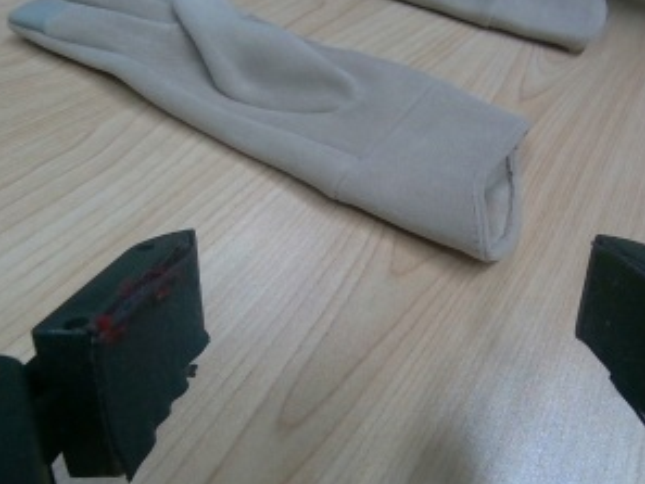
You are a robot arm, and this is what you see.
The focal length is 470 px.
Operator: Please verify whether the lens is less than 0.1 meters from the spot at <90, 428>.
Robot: yes
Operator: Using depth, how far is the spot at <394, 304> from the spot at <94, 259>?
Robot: roughly 9.2 centimeters
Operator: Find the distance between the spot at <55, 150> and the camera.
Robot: roughly 17.8 centimeters
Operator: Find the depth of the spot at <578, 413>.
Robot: roughly 12.2 centimeters
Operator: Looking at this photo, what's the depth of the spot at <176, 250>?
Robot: roughly 8.6 centimeters
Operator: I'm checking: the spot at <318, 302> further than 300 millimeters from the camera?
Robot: no
